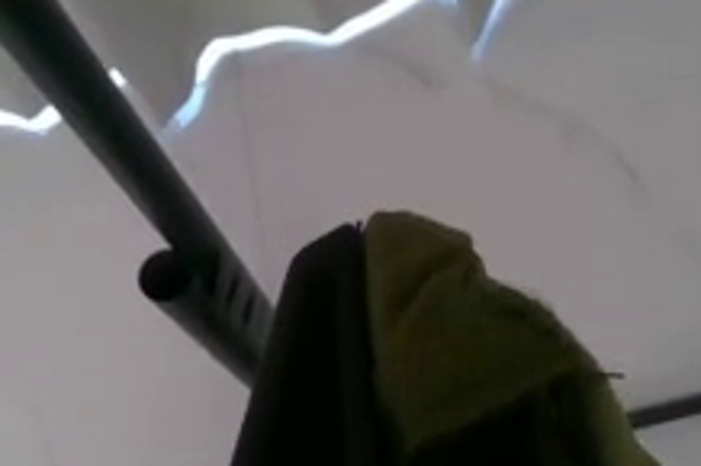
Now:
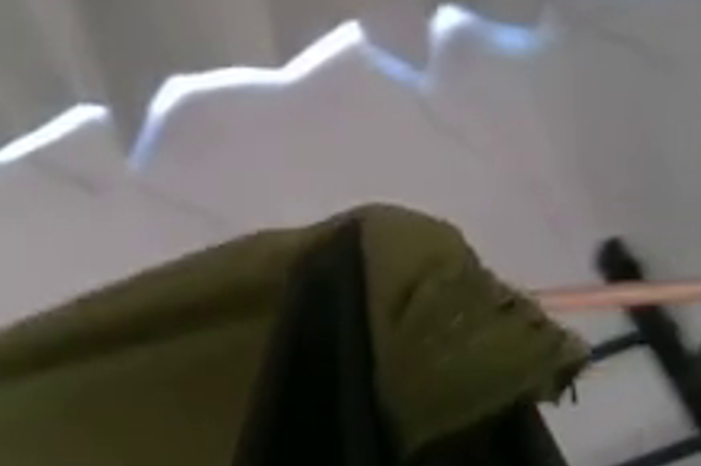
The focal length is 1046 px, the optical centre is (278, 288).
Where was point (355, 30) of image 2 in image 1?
out of view
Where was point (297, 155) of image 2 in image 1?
[669, 48]
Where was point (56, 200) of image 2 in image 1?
[389, 92]
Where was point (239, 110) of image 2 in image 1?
out of view
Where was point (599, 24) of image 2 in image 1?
out of view
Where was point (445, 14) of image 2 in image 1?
out of view
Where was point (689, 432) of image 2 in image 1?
out of view
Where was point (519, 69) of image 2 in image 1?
out of view
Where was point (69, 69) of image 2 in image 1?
out of view
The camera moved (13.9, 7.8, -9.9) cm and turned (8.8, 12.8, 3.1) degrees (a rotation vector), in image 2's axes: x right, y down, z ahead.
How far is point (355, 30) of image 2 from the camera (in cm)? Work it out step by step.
In image 1: out of view, so can't triangulate
Depth by eye ≈ 150.8 cm
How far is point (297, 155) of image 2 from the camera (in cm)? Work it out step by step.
In image 1: (669, 48)
Lens distortion: small
With the camera's turn undone = (669, 48) rotated by (-8.8, -12.8, -3.1) degrees = (405, 208)
Disparity in x = 405 - 297 = 108 px
Pixels from centre = 405 - 278 = 127 px
Depth = (focal length × move right - pixels from centre × move ahead) / disparity = (1046 × 13.9 - 127 × (-9.9)) / 108 = (14539.4 - (-1257.3)) / 108 = 15796.7 / 108 = 146.3 cm
